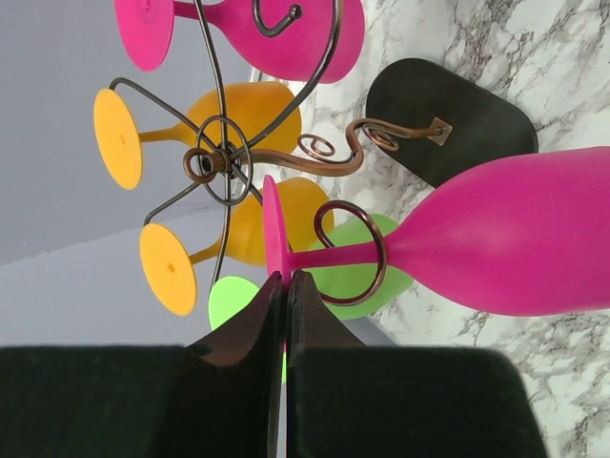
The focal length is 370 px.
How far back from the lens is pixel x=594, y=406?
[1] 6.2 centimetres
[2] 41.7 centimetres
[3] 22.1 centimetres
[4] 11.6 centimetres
2
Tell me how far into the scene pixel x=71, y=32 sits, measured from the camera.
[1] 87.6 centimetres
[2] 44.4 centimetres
2
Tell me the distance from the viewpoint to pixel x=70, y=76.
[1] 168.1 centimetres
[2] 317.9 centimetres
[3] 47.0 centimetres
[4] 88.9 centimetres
3
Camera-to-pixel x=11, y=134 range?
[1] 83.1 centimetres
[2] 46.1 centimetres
2
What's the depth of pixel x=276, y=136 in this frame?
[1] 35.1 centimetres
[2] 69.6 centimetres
1
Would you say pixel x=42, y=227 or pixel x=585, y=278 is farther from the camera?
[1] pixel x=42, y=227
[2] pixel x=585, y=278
1
